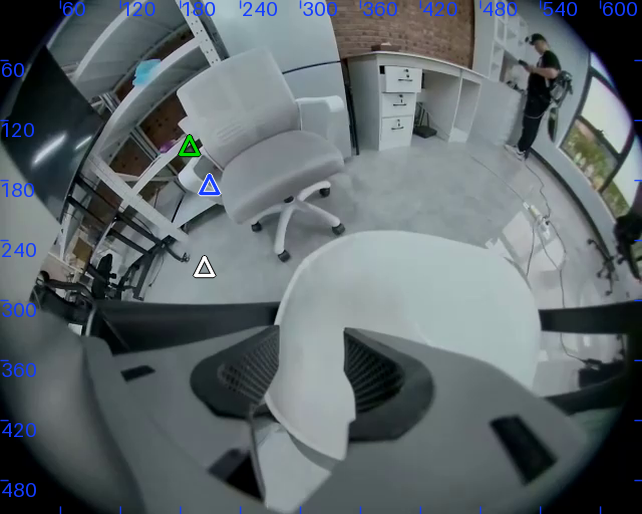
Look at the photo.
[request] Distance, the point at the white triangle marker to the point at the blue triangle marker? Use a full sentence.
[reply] The point at the white triangle marker and the point at the blue triangle marker sit about 74.9 centimeters from each other.
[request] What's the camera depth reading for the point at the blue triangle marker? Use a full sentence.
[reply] The point at the blue triangle marker lies at roughly 111.6 centimeters from the camera.
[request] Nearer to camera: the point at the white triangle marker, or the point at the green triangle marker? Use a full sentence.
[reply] In the comparison between the point at the white triangle marker and the point at the green triangle marker, the closer to the camera is the point at the green triangle marker.
